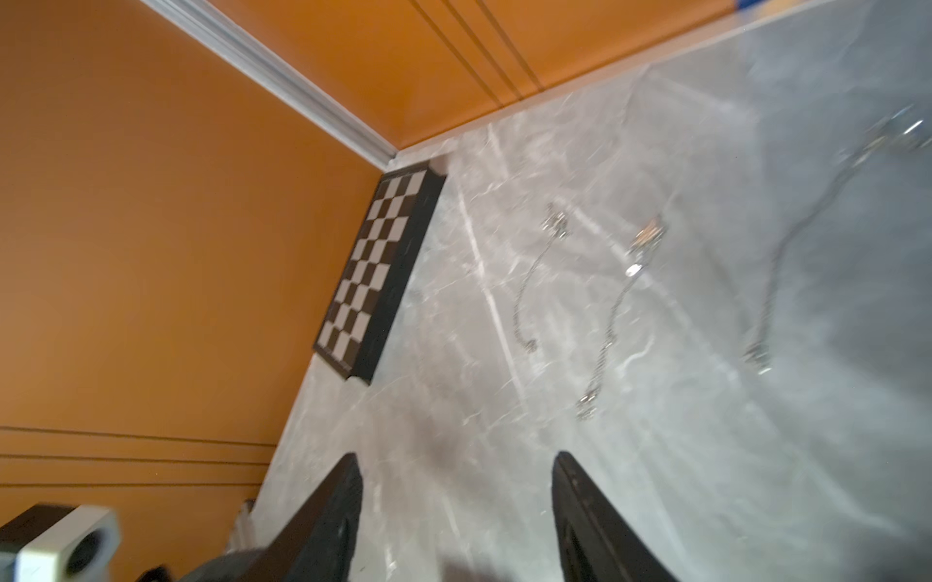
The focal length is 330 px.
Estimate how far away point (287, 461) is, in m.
0.57
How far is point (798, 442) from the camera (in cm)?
16.4
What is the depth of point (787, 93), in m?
0.22
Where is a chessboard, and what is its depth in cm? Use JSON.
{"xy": [374, 282], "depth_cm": 47.6}
